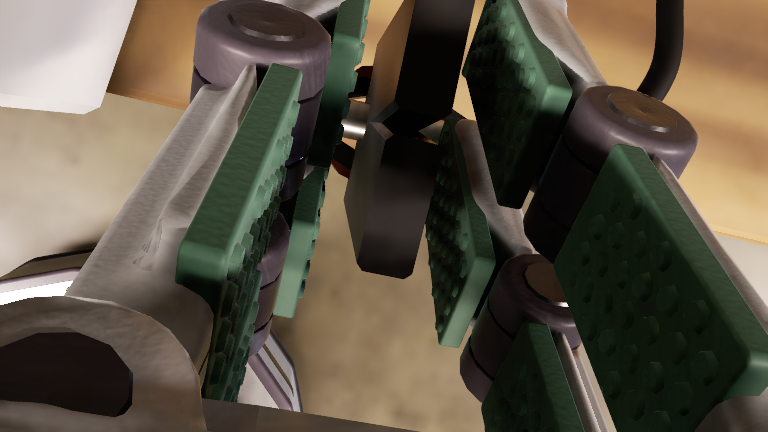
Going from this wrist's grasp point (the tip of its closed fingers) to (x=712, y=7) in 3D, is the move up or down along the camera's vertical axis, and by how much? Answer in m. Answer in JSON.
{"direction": "up", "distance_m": 0.076}

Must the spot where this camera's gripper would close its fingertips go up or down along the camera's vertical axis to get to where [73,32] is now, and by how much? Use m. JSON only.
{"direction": "up", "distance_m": 0.042}

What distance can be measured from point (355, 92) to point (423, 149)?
53 mm

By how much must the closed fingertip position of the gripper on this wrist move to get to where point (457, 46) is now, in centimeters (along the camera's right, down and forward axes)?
(0.8, -1.0, -1.8)

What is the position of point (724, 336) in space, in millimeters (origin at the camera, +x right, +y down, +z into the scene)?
(29, 10, 61)

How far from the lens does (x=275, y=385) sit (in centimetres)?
95.2

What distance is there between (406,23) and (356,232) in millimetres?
35

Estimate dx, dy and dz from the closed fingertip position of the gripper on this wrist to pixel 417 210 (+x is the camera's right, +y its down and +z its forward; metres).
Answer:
(0.002, 0.015, -0.016)

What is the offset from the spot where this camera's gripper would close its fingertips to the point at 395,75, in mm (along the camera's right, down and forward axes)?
(-1, -6, -14)

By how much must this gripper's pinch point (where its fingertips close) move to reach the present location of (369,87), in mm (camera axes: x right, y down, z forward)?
(-6, -12, 29)

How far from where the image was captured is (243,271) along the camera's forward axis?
0.207 feet

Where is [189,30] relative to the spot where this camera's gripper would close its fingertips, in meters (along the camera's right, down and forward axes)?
(-0.083, -0.059, 0.165)

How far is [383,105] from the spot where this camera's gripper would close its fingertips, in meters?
0.007

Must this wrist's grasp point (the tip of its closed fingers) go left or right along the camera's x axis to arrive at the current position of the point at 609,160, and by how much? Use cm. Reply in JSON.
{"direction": "right", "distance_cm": 2.4}

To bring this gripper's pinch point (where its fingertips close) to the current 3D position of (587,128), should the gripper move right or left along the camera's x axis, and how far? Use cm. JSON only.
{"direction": "right", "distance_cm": 2.2}

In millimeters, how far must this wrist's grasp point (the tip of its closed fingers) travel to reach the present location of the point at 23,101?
142

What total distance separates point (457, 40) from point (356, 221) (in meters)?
0.036

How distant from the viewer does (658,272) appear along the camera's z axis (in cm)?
7.2

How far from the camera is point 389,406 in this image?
4.072 feet

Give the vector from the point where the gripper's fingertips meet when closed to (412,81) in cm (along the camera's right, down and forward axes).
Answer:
(0.1, -0.4, -1.9)
